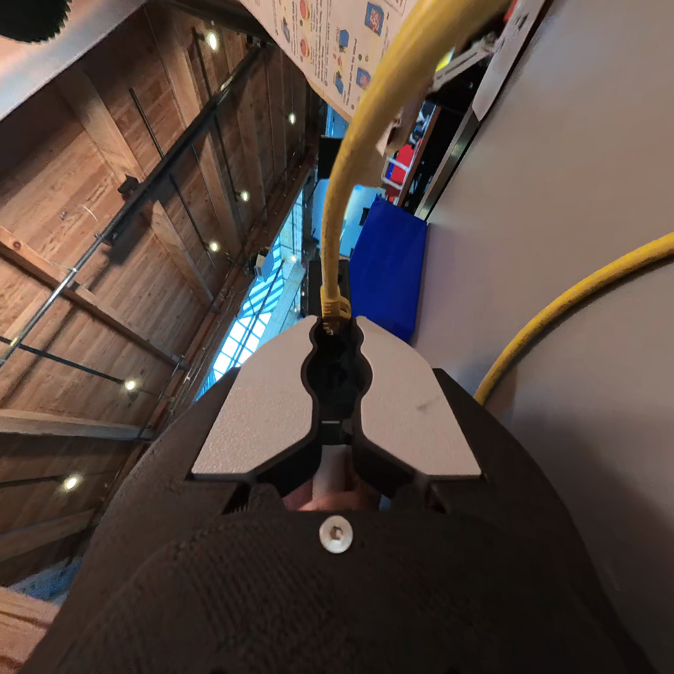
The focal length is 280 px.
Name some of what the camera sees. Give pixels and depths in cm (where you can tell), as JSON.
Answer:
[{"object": "yellow ethernet cord", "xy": [334, 233]}, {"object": "pale printed sheet", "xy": [339, 47], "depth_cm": 38.7}]

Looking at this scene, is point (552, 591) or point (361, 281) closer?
point (552, 591)

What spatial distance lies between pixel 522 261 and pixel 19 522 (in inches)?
202.01

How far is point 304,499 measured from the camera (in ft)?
0.676

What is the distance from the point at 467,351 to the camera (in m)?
0.192

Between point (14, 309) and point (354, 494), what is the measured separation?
141.01 inches

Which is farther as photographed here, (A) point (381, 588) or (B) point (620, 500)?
(B) point (620, 500)

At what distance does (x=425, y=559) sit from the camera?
0.154 feet

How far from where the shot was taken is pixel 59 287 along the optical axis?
2.274 meters

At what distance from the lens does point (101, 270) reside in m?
3.121

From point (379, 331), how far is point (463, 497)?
6.6 centimetres

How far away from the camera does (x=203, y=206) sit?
14.780 ft

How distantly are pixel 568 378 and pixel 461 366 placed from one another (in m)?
0.087

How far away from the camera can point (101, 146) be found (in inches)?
102.62

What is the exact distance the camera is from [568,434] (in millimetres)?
98

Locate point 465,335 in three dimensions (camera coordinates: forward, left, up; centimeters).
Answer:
(20.4, -9.3, 0.1)

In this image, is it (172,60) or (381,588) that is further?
(172,60)

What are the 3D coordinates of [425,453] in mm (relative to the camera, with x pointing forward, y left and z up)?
(68, -21, -28)
